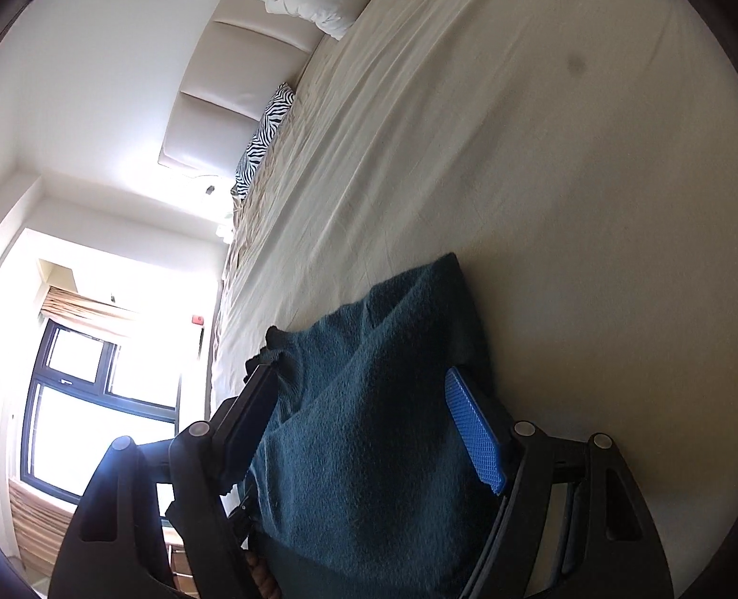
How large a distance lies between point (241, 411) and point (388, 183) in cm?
20.2

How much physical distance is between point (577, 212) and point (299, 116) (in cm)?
85.5

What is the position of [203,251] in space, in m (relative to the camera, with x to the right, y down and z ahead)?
(-1.314, -0.378, 2.051)

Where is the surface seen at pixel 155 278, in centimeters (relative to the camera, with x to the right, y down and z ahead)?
(-166.7, -15.9, 185.3)

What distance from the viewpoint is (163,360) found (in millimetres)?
2342

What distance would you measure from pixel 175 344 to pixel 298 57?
8.507 ft

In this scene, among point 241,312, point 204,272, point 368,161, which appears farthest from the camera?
point 204,272

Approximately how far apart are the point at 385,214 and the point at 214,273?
218.7 centimetres

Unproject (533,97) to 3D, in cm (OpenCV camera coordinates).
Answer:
(9.4, -11.3, 11.7)

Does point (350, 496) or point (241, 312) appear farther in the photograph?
point (241, 312)

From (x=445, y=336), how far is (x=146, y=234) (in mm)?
2466

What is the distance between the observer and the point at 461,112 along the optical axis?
0.166 meters

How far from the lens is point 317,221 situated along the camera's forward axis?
34.0 cm

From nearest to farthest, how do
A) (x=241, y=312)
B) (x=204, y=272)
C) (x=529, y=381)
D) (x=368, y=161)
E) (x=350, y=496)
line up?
(x=529, y=381) < (x=350, y=496) < (x=368, y=161) < (x=241, y=312) < (x=204, y=272)

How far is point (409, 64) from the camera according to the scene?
0.230m

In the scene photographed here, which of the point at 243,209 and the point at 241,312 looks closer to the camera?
the point at 241,312

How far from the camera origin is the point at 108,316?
1.932 m

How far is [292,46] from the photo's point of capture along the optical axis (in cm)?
96.0

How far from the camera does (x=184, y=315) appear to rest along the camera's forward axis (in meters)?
2.260

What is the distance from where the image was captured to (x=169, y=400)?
226.4 centimetres

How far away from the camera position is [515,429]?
6.8 centimetres

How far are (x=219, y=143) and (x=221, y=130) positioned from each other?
86 millimetres
